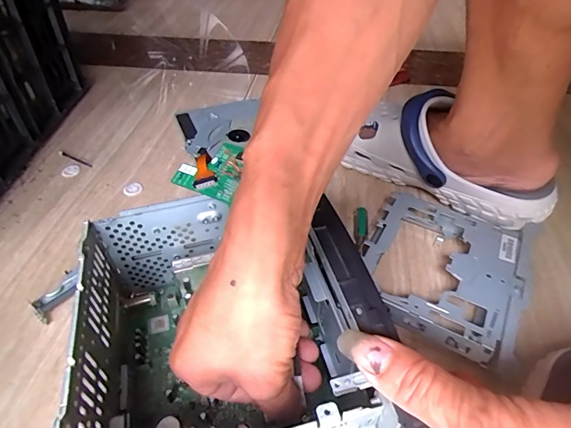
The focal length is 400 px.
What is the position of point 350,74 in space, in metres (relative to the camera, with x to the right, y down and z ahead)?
(0.035, -0.075, 0.216)

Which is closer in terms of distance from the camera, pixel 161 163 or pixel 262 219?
pixel 262 219

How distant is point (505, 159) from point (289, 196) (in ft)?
0.865

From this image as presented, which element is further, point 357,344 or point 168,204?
point 168,204

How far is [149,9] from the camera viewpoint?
981 mm

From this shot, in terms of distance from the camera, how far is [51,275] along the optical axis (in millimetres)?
386

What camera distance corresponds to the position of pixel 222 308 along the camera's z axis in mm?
215

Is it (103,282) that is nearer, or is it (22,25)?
(103,282)

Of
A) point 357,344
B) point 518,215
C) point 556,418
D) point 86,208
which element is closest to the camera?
point 556,418

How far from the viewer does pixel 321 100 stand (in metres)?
0.214

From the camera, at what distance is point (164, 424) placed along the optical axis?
0.817ft

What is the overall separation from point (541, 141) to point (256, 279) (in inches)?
11.76

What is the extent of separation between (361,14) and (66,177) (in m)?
0.427

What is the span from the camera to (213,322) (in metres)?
0.218

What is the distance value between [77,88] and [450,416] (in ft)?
2.236

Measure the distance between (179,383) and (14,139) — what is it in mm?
416

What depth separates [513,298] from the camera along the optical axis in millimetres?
340

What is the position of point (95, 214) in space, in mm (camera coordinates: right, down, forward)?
(-214, 0, 449)

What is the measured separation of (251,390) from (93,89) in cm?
60.4

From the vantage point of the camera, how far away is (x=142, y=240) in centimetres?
32.4

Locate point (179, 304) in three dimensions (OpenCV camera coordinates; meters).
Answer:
(-0.092, 0.078, 0.347)

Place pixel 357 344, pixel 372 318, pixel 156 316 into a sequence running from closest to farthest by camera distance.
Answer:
pixel 357 344, pixel 372 318, pixel 156 316

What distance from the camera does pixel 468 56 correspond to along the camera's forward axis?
326mm
